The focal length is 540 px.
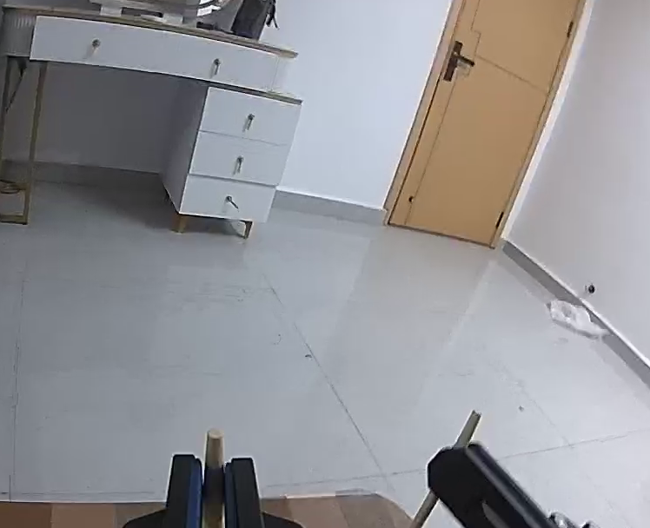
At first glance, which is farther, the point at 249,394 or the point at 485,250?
the point at 485,250

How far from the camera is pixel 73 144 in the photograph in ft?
6.279

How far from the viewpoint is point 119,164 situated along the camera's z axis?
204.4 centimetres

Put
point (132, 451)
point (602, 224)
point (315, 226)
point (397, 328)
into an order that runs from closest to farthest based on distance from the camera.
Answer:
point (132, 451), point (397, 328), point (315, 226), point (602, 224)

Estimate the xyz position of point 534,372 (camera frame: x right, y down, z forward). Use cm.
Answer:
(80.5, 37.2, 188.8)

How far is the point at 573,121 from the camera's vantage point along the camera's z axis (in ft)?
9.242

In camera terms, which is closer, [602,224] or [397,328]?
[397,328]

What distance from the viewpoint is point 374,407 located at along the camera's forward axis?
133.5 cm

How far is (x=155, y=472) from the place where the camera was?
897 mm

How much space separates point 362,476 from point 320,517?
605 mm

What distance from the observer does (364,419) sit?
1278 millimetres

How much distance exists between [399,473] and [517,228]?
2.382 meters

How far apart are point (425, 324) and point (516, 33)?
1.721 meters

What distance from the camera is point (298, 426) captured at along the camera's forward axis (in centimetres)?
116.4

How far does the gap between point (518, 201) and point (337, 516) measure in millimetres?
2939

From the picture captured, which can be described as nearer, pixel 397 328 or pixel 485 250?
pixel 397 328

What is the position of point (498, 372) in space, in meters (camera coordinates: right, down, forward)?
(0.611, 0.350, 1.767)

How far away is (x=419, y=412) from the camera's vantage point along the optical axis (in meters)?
1.384

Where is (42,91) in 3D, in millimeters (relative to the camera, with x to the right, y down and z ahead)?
(-961, -653, 1651)

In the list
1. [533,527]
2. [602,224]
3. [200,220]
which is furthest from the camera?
[602,224]

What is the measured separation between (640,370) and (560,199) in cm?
105.6

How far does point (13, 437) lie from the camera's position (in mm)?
830

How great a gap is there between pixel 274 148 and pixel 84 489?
4.268ft
